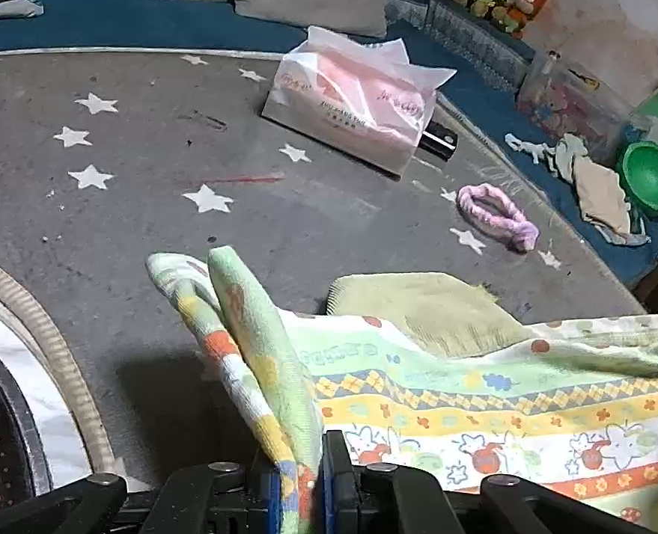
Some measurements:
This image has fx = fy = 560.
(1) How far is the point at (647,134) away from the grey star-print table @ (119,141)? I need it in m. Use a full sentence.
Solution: The straight-line distance between the point at (647,134) and the grey star-print table @ (119,141) is 1.846 metres.
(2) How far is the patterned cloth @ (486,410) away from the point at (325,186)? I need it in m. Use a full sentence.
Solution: The straight-line distance between the patterned cloth @ (486,410) and the point at (325,186) is 0.201 metres.
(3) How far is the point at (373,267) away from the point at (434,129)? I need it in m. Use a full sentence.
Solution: The straight-line distance between the point at (373,267) and the point at (434,129) is 0.220 metres.
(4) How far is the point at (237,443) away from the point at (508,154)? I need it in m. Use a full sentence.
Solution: The straight-line distance between the point at (237,443) and the point at (508,154) is 1.412 metres.
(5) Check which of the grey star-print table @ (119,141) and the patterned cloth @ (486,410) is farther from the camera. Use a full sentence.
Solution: Of the grey star-print table @ (119,141) and the patterned cloth @ (486,410), the one sitting further away is the grey star-print table.
